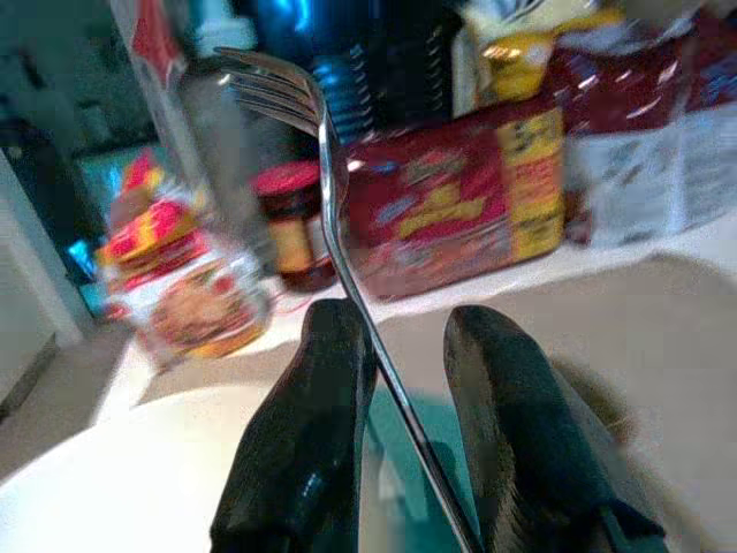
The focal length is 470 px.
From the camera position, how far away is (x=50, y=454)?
190 mm

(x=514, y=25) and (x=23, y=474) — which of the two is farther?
(x=514, y=25)

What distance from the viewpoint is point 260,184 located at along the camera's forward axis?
40.7cm

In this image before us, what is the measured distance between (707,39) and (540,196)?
0.161m

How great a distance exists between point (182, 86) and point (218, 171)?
0.079m

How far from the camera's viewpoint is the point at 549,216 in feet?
1.298

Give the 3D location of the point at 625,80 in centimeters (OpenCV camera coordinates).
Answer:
(19.2, -14.7, 35.3)

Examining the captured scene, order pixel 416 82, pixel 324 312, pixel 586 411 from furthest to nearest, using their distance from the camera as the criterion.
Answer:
1. pixel 416 82
2. pixel 324 312
3. pixel 586 411

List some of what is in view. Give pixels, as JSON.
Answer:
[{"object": "fork", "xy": [327, 220]}]

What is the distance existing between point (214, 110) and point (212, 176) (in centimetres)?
6.2

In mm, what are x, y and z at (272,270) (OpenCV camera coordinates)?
(-96, -4, 448)

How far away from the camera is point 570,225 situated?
0.416 meters

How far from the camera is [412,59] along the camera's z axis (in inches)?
20.79

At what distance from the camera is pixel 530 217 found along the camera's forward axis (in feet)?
1.282

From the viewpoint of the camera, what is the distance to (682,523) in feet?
0.622

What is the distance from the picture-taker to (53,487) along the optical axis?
0.176 m

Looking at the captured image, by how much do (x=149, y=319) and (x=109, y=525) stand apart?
180 mm
